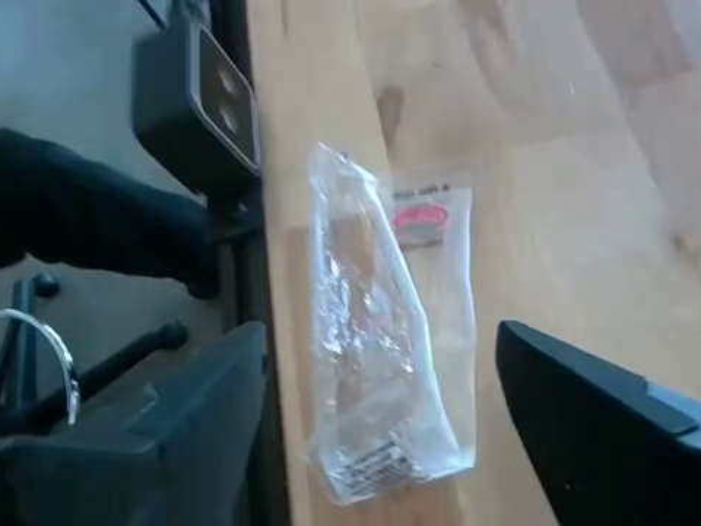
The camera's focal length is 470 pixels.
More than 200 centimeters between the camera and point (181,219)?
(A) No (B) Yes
A
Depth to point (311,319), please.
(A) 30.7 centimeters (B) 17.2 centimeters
B
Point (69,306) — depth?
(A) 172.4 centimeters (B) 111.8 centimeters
B
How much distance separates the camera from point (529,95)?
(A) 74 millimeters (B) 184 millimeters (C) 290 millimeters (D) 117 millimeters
B
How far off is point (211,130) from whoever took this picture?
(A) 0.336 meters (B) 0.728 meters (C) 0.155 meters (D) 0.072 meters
C
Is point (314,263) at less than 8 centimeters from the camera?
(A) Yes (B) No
B
